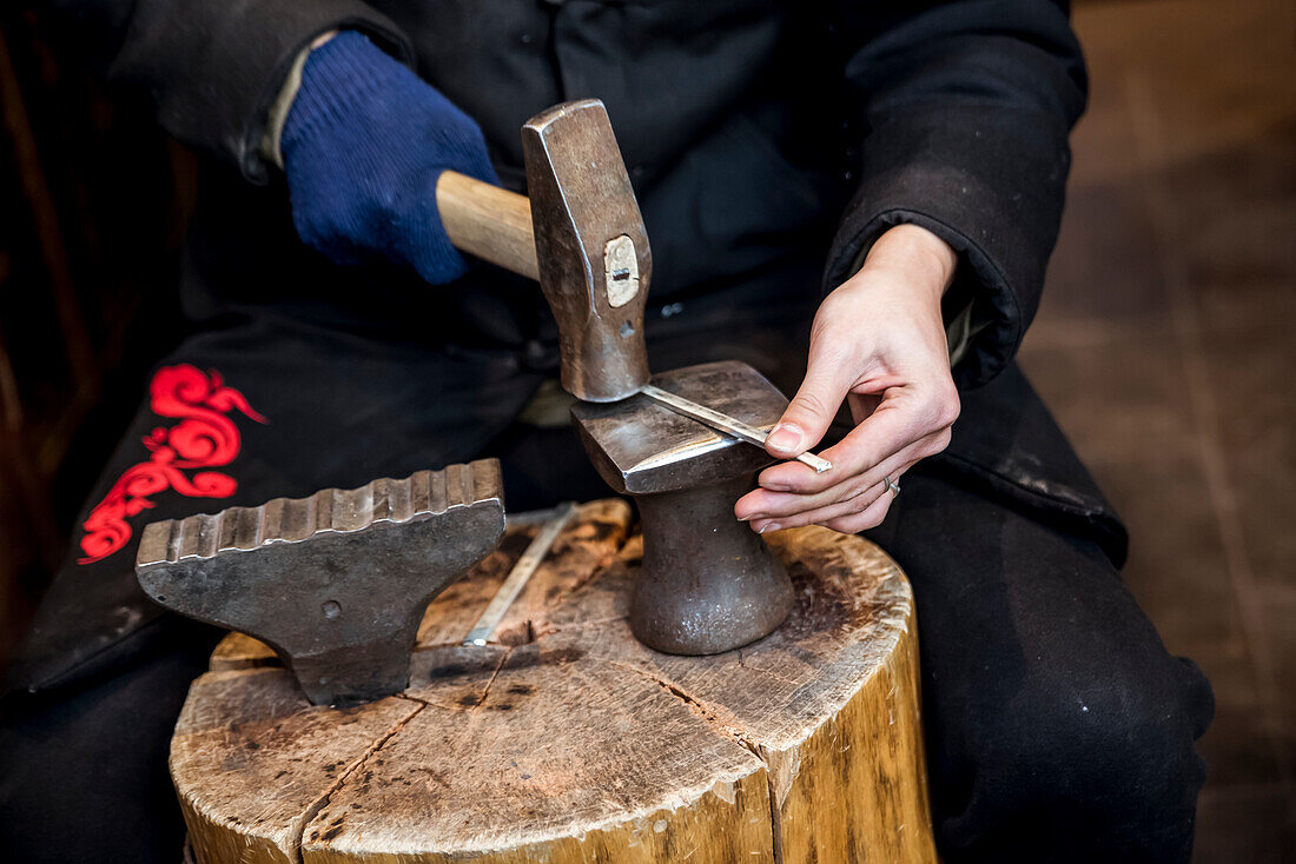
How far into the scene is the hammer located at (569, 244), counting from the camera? Approx. 70.1cm
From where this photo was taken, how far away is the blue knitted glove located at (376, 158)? Approx. 81.4cm
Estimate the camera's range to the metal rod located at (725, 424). Approx. 70.1cm
